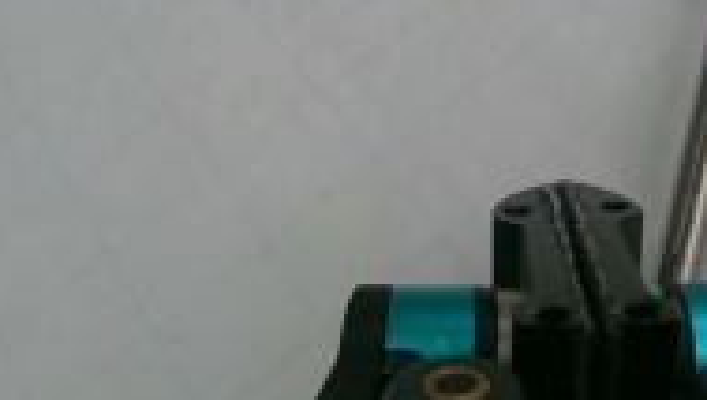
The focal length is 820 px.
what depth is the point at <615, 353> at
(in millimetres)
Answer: It's 72 millimetres away.
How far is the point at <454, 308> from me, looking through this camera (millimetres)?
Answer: I'd say 83 millimetres.
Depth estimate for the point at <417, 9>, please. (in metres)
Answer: 0.156 metres or so.
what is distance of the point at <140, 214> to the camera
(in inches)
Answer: Maybe 6.1 inches.
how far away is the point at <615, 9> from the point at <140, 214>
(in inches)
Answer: Just about 3.7 inches.
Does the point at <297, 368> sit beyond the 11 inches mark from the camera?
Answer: no
